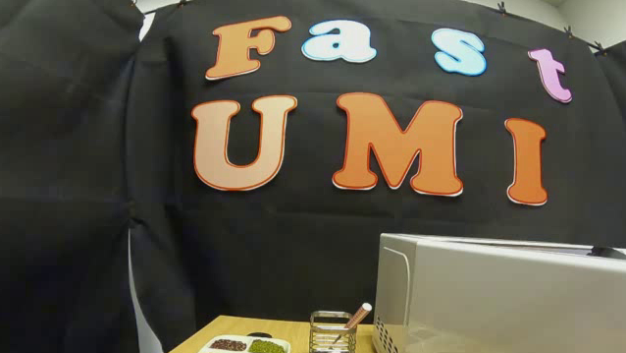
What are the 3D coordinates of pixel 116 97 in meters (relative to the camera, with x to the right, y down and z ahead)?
(-0.636, -0.336, 0.870)

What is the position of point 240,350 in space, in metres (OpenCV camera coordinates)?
(-0.132, 0.337, 0.459)

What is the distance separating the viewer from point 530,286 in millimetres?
192

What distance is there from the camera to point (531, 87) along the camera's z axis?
0.882 metres

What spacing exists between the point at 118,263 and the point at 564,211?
4.620 ft

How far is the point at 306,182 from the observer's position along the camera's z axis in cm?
84.6

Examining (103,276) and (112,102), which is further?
(112,102)

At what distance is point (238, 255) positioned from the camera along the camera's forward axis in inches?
32.72

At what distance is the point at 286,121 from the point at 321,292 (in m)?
0.552

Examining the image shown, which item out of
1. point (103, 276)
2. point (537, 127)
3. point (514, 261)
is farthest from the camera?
point (537, 127)

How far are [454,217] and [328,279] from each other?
403mm

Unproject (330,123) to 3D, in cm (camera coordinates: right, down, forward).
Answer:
(4.7, -17.2, 88.0)

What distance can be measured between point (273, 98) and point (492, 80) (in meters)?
0.709

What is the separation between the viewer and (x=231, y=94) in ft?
3.029

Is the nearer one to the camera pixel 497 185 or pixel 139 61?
pixel 497 185

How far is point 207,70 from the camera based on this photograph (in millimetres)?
954

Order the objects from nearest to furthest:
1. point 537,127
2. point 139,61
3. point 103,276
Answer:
point 103,276 < point 537,127 < point 139,61

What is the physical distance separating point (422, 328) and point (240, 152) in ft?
2.377

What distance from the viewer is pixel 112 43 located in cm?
84.4

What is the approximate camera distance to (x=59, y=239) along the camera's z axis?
0.588 metres

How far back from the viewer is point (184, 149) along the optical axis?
908mm

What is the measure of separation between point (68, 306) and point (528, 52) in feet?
5.762

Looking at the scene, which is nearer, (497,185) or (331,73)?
(497,185)
